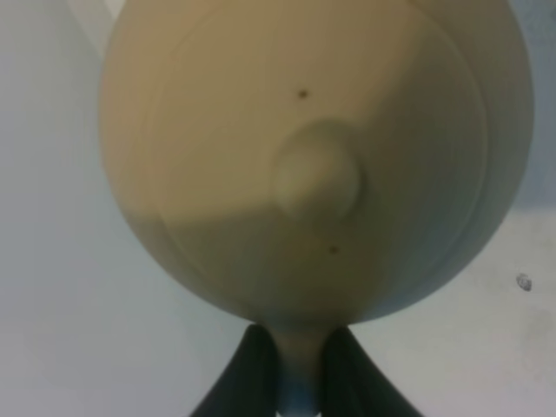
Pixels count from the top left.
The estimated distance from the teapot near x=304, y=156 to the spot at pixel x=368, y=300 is 35 millimeters.
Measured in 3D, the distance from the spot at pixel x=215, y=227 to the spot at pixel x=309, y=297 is 24 millimeters.
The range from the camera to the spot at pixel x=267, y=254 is 102 millimeters.
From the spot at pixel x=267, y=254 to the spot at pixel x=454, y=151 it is 40 millimeters.
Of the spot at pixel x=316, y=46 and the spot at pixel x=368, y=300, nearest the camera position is the spot at pixel x=316, y=46.
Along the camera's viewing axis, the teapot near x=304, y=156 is 94 millimeters out.
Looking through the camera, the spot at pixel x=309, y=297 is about 106 millimeters away.
